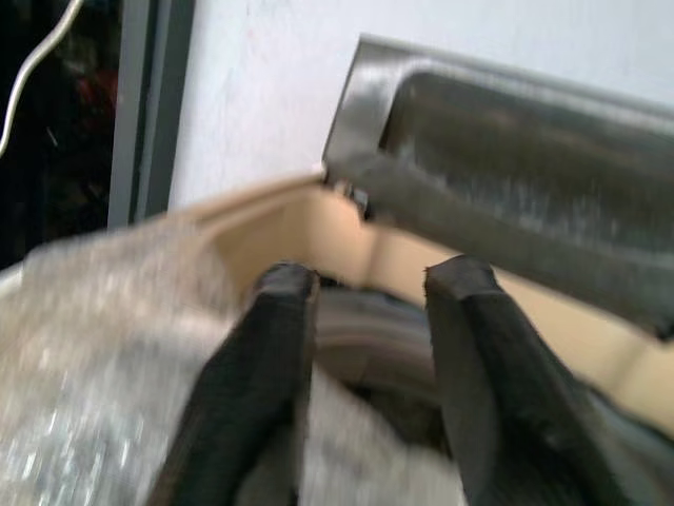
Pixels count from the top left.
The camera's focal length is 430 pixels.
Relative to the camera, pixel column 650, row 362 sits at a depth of 37.9 centimeters.
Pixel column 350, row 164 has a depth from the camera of 44.3 centimeters.
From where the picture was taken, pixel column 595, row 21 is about 45.6 centimeters away.
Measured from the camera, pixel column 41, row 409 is 15.9 centimeters away.
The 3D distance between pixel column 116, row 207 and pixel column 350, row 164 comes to 51.3 centimeters.
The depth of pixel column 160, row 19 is 61.4 centimeters.
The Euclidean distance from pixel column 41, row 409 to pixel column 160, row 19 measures 61.7 centimeters.
